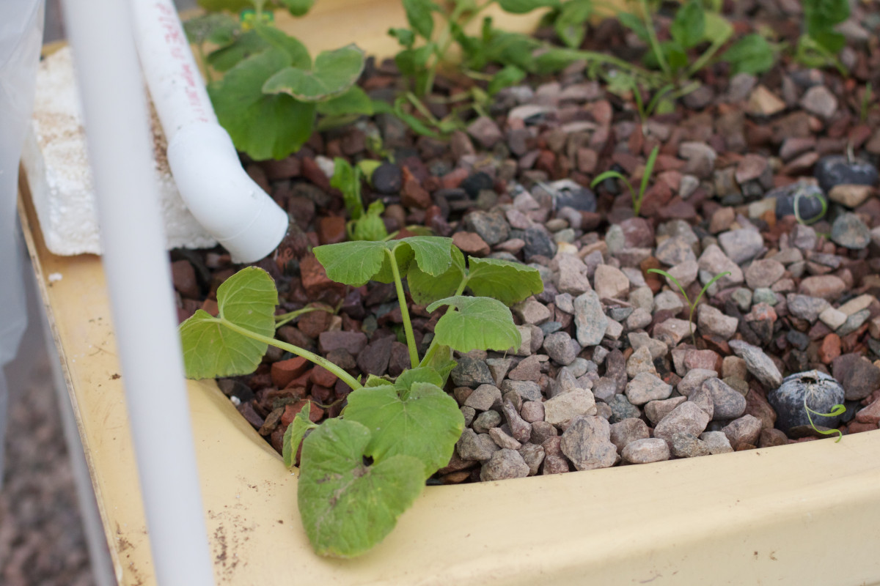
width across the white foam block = 5.4 inches.
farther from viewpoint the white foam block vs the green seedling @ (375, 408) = The white foam block.
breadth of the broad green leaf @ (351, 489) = 2.6 inches.
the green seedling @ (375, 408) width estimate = 6.3 inches.
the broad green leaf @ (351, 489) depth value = 21.9 inches.
